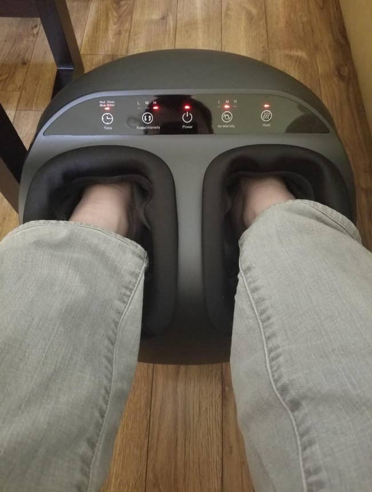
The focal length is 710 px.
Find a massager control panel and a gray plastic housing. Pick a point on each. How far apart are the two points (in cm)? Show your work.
Massager control panel: at (186, 116), depth ≈ 88.4 cm
Gray plastic housing: at (186, 162), depth ≈ 85.7 cm
Difference across the image ≈ 6.0 cm
Depth difference = 88.4 − 85.7 = 2.7 cm
Total distance = √(difference across the image² + depth difference²) = √(6.0² + 2.7²) = 6.6 cm
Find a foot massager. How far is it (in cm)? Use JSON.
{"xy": [183, 173], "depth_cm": 85.0}
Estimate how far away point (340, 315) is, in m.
0.663
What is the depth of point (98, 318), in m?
0.701
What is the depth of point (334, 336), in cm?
65.3
